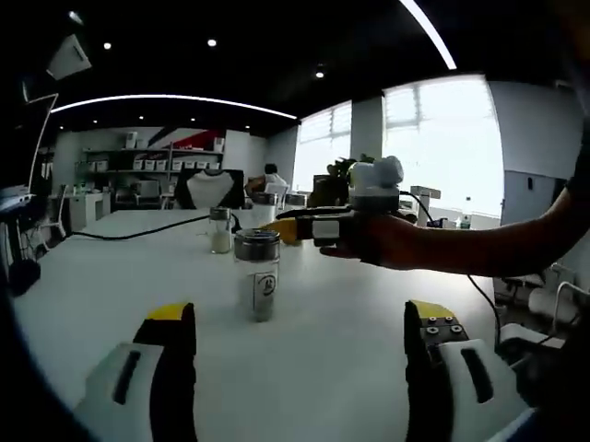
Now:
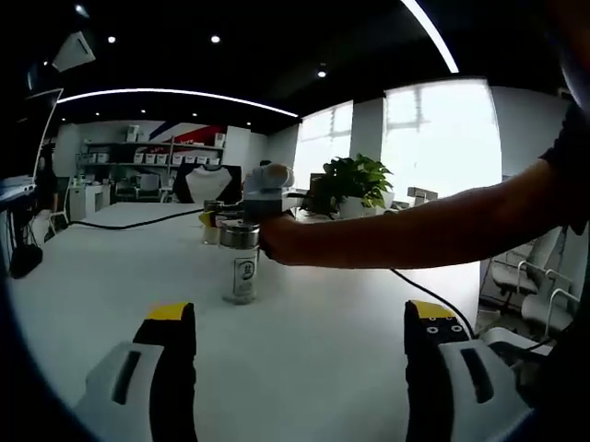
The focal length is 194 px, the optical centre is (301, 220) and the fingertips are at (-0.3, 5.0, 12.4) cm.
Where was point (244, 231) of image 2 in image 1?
[263, 243]
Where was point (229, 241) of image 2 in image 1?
[245, 254]
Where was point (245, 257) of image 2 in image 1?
[266, 271]
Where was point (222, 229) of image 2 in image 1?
[238, 241]
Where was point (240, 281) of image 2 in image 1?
[260, 297]
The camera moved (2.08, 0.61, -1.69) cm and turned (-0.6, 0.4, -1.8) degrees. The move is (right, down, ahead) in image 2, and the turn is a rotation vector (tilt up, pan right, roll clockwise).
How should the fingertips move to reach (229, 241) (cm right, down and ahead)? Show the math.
In image 1: (245, 254)
Lens distortion: too large to triangulate
Depth ~ 17.8 cm
Right of the camera ~ -7.0 cm
Down from the camera ~ 2.1 cm
Offset = (right, down, depth) - fingertips = (-7.0, 2.1, 17.8) - (-0.3, 5.0, 12.4) = (-6.7, -2.9, 5.4) cm
Between the fingers? no
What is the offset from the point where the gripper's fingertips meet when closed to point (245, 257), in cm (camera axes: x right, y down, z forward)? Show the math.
In image 1: (266, 271)
Lens distortion: too large to triangulate
Depth ~ 18.4 cm
Right of the camera ~ -5.5 cm
Down from the camera ~ 3.7 cm
Offset = (right, down, depth) - fingertips = (-5.5, 3.7, 18.4) - (-0.3, 5.0, 12.4) = (-5.2, -1.3, 6.0) cm
Between the fingers? no
